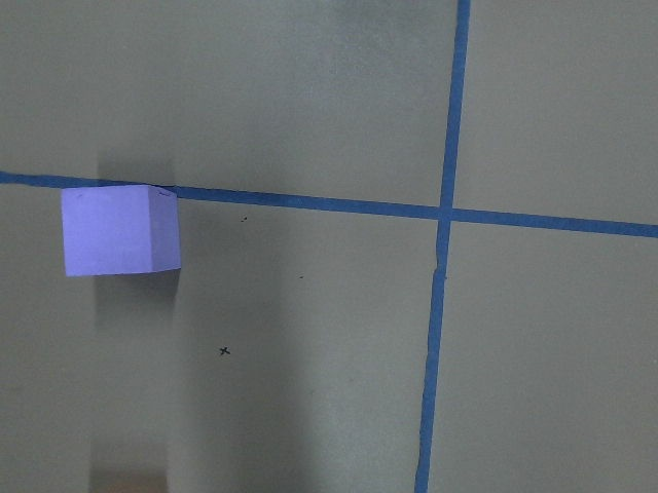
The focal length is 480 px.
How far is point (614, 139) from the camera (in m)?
0.38
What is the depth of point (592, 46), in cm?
38.0
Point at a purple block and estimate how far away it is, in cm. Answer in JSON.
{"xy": [119, 228], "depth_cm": 32.2}
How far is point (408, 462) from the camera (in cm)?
38.4
